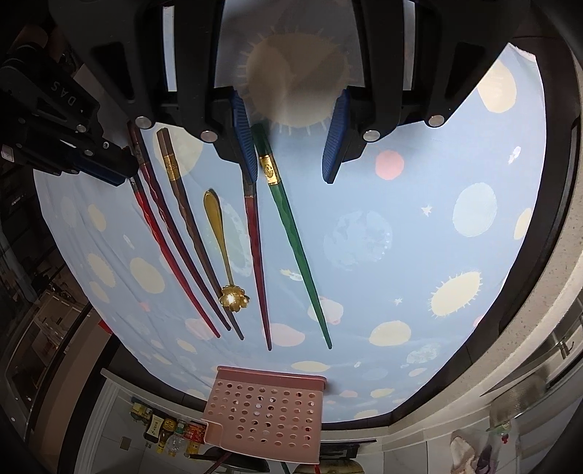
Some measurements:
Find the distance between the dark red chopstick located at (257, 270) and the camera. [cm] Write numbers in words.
eighteen centimetres
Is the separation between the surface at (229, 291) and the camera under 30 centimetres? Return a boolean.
true
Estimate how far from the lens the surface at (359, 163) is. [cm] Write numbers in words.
thirteen centimetres
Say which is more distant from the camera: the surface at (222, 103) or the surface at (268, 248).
the surface at (268, 248)
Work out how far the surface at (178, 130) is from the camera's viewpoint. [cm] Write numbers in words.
thirteen centimetres
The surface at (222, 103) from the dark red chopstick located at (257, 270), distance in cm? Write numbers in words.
fourteen centimetres
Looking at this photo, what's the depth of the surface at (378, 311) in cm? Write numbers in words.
twenty centimetres
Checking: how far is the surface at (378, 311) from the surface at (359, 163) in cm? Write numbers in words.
fourteen centimetres
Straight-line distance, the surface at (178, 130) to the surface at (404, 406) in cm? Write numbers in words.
seventy-seven centimetres
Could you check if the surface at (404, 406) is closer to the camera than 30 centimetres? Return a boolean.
false
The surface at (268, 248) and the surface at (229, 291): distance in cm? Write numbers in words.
seven centimetres
